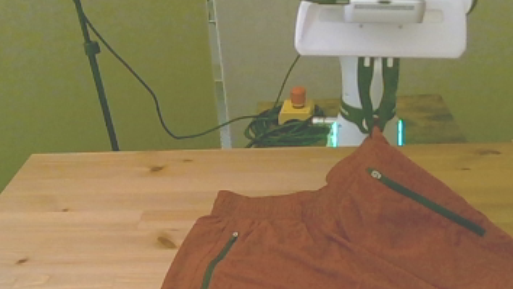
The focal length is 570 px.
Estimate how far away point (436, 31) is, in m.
0.65
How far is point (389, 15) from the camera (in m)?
0.65
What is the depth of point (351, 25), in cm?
66.0
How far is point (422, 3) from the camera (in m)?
0.64
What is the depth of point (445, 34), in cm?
65.2
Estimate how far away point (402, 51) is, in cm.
66.4
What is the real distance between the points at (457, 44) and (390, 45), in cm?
7.6
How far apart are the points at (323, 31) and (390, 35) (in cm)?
7.8
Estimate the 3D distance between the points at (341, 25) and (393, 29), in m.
0.06
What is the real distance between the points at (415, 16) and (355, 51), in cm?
7.7
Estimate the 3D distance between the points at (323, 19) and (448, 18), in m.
0.14
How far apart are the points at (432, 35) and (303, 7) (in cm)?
15.2
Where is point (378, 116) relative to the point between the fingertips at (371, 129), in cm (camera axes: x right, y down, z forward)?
0.6, -1.4, -1.8
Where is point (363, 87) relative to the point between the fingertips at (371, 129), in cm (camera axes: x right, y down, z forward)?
-1.5, -4.8, -2.8
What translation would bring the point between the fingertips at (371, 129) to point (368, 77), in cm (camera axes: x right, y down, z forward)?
-0.9, -6.0, -3.3
